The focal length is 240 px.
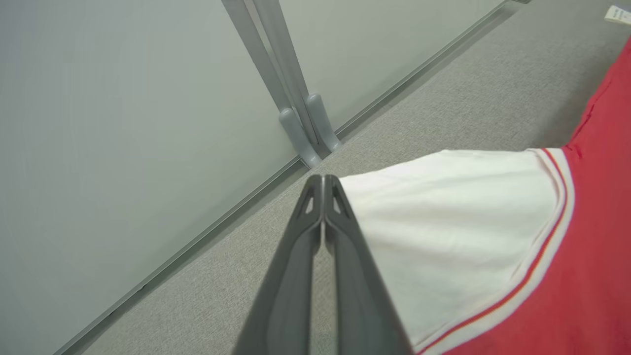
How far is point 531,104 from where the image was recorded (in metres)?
0.26

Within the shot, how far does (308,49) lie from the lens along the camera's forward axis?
0.47 metres

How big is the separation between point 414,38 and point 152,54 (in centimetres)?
60.7

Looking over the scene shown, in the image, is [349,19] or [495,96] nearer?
[495,96]

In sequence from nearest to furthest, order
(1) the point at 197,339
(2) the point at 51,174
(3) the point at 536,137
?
(1) the point at 197,339
(3) the point at 536,137
(2) the point at 51,174

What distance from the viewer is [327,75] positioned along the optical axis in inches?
21.34

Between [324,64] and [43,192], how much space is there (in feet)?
1.78

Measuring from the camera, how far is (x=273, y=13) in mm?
395

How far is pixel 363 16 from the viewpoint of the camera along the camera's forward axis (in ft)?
1.63

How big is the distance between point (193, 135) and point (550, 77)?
544 millimetres

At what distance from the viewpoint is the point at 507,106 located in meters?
0.27

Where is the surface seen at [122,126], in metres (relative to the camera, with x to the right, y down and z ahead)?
(-0.302, -0.069, 0.372)

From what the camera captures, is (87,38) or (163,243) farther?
(163,243)

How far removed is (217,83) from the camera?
1.374ft

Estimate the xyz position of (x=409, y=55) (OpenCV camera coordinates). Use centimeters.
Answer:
(26.2, -31.6, 66.4)

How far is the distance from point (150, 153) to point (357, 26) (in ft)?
1.57

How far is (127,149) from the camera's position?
39.7 centimetres

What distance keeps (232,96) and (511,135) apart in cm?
42.6

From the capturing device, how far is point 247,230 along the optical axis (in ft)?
0.90

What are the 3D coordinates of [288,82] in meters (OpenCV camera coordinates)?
(-0.055, -0.183, 0.502)

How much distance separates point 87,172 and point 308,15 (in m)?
0.46

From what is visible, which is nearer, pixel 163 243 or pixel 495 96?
pixel 495 96

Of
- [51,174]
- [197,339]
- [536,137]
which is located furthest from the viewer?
[51,174]
